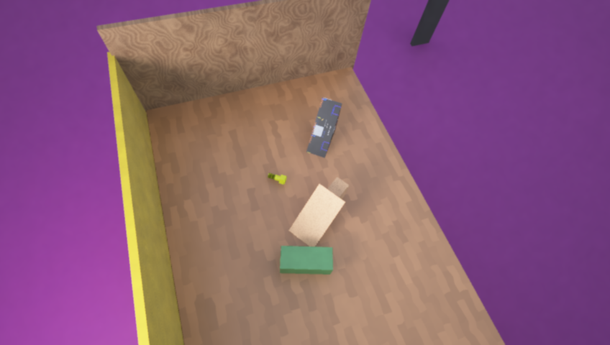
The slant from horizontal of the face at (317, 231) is 35 degrees.
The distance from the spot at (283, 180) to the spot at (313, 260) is 311 millimeters.
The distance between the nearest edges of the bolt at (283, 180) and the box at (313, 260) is 237 millimeters.
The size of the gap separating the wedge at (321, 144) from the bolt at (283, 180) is 137 millimeters.
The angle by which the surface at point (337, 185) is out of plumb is 90 degrees.
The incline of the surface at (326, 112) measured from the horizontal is 46 degrees.
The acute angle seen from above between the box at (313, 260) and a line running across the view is 1 degree.
